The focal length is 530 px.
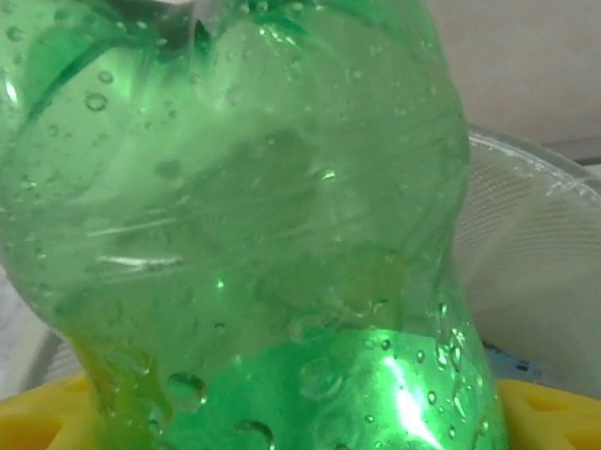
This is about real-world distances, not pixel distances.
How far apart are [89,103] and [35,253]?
0.019 m

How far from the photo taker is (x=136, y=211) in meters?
0.063

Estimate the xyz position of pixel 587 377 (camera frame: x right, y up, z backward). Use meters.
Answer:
(0.140, -0.075, -0.254)

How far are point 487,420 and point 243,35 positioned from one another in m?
0.058

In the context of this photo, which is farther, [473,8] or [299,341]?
[473,8]

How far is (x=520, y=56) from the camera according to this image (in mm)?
408

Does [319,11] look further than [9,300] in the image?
No

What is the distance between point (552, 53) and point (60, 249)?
0.432 metres

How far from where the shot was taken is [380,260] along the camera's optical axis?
6.7 cm

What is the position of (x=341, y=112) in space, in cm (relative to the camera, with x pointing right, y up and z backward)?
(0.5, 1.4, -6.6)

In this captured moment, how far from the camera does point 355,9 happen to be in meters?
0.068

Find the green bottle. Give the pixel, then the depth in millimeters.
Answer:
(256, 204), 64 millimeters

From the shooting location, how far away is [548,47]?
39.7 centimetres

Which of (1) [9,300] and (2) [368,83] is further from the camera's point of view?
(1) [9,300]

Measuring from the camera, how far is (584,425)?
6.9 cm

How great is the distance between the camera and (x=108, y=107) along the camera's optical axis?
0.205ft

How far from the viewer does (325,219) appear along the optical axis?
6.5cm

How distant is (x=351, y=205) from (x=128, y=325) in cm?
3.1
